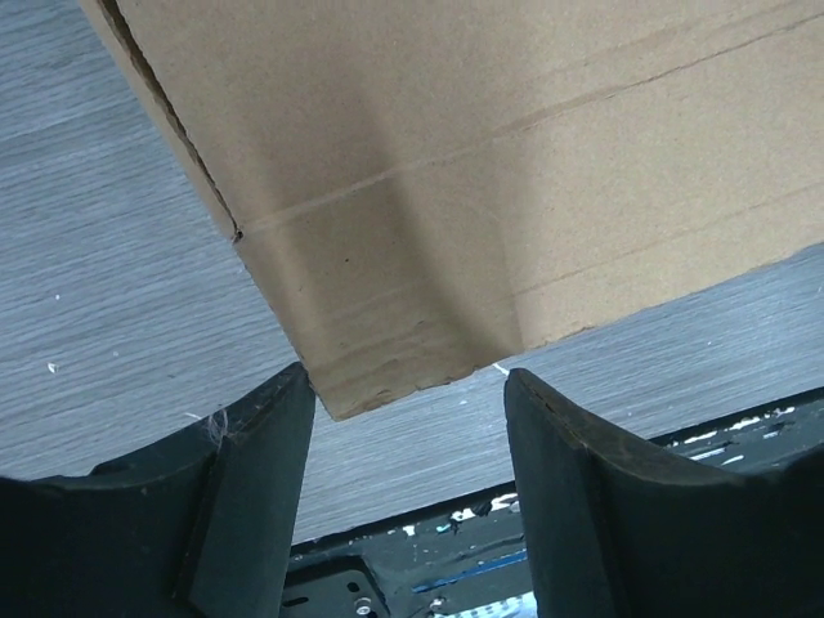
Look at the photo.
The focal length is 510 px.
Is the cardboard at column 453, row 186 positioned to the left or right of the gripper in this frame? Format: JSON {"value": "right"}
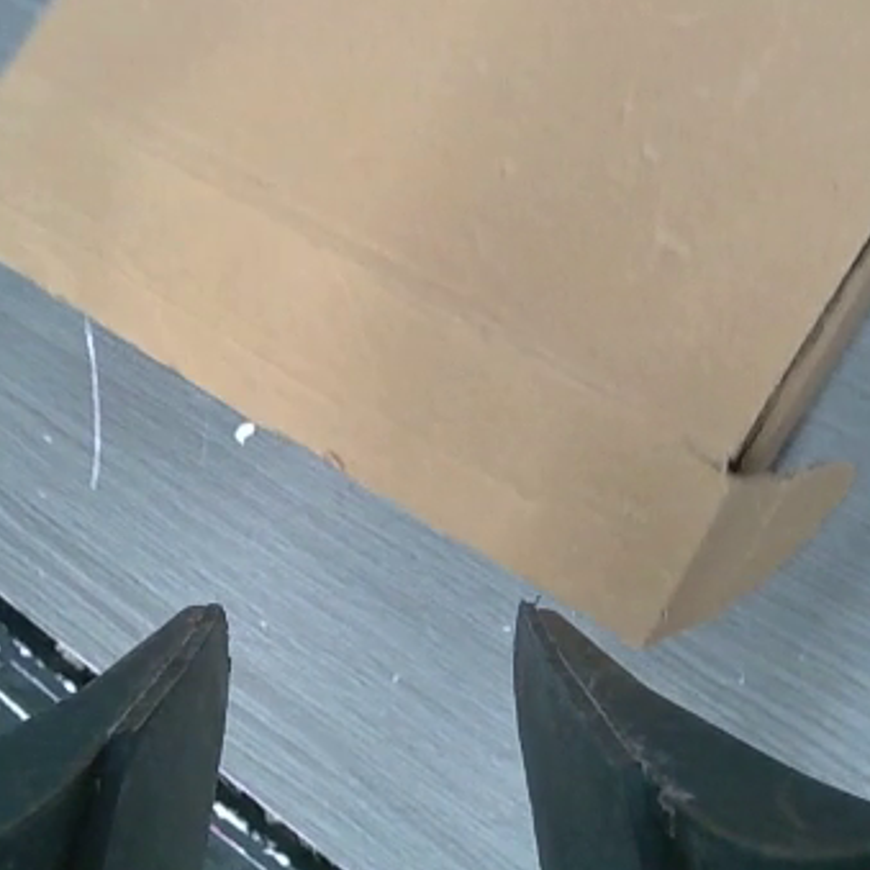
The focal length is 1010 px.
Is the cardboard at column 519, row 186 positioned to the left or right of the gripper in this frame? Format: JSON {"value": "right"}
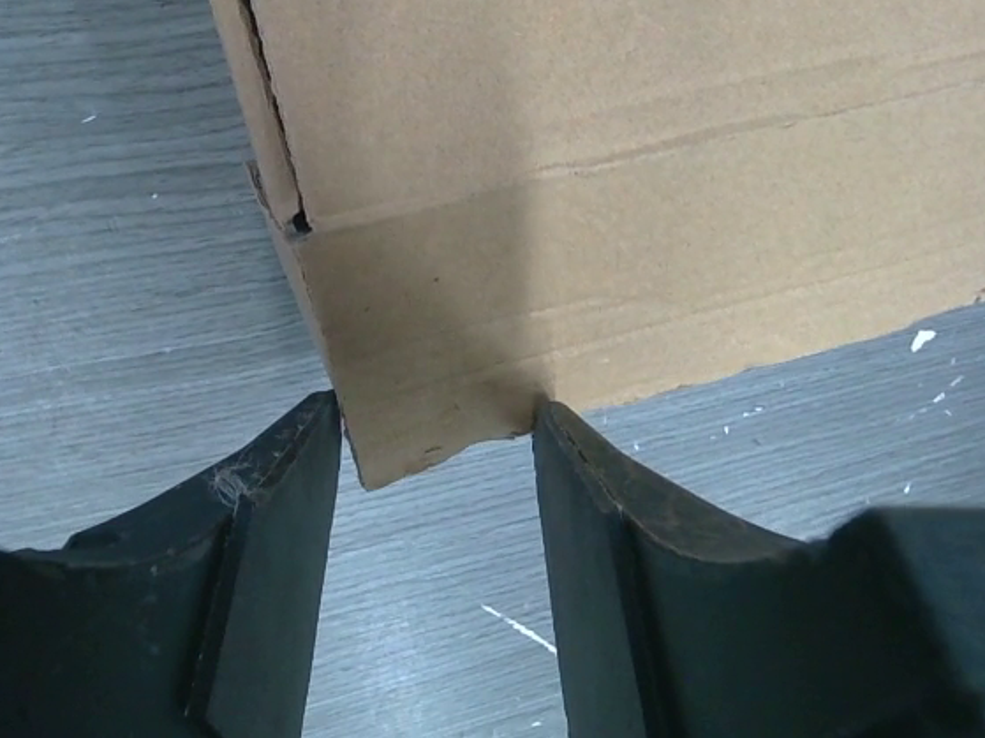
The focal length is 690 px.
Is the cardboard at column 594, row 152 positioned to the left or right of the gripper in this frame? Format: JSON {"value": "right"}
